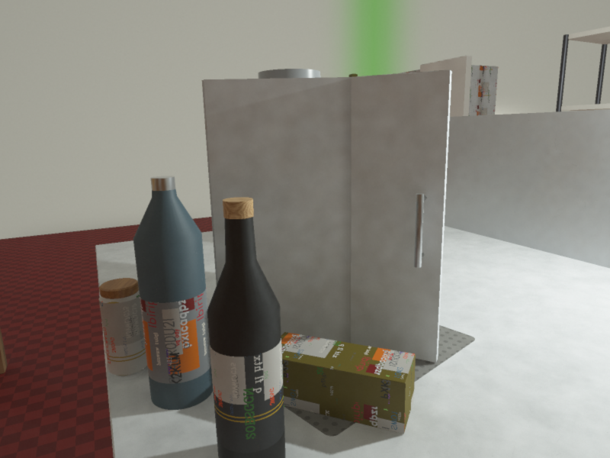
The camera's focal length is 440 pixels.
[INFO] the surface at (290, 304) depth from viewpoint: 0.740 m.
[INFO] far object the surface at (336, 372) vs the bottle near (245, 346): The surface at (336, 372).
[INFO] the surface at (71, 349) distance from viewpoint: 2.100 m.
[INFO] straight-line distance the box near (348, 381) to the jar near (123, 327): 0.348 m.
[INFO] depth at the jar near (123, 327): 0.661 m.
